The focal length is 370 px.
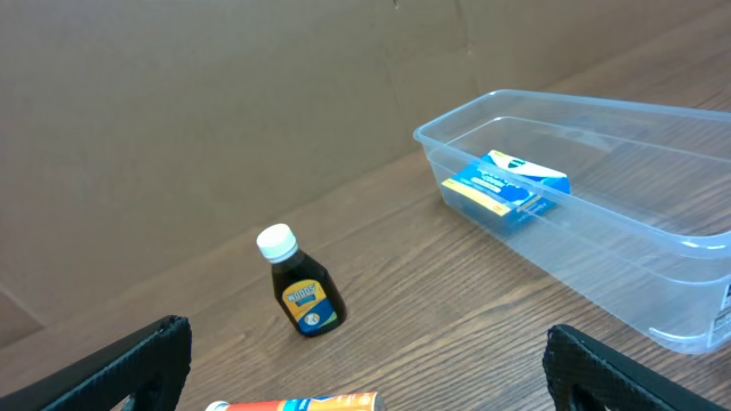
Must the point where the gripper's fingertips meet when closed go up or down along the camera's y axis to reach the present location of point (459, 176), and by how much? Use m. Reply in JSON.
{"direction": "up", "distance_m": 0.065}

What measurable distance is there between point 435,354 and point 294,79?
427mm

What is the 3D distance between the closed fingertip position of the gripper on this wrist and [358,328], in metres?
0.259

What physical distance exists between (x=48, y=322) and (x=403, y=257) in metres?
0.580

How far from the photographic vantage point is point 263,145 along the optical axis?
0.567 metres

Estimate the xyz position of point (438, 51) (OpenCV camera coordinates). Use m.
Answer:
(0.113, -0.247, 0.590)

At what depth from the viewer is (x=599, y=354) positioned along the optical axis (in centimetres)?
7.5

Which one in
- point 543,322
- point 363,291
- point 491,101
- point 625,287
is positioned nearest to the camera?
point 625,287

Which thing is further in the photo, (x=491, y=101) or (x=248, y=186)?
(x=248, y=186)

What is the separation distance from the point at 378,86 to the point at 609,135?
1.155 ft

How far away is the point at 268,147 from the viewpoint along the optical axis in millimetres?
571

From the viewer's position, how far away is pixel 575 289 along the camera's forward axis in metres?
0.288

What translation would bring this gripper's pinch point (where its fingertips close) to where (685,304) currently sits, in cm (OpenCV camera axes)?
(17.3, 1.9, 10.2)

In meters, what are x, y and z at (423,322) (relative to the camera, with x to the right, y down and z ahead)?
(0.048, 0.100, 0.319)

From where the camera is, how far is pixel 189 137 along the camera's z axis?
53.2cm

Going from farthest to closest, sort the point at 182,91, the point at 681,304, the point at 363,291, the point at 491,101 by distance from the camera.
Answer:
the point at 182,91 > the point at 491,101 > the point at 363,291 > the point at 681,304

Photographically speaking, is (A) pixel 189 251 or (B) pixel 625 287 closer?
(B) pixel 625 287

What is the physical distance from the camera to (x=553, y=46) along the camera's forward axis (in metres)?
0.645

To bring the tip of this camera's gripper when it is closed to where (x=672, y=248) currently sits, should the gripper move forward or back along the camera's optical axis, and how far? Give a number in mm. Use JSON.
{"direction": "forward", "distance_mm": 86}

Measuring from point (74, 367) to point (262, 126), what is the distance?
0.524 m

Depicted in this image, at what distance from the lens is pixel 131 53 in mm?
474

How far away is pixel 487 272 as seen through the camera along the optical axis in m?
0.341

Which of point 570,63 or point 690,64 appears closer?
point 690,64

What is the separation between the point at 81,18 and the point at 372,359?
518 millimetres

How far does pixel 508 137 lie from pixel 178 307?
47.7cm

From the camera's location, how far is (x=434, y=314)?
0.322 metres

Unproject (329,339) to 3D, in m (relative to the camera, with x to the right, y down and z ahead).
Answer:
(-0.035, 0.123, 0.342)
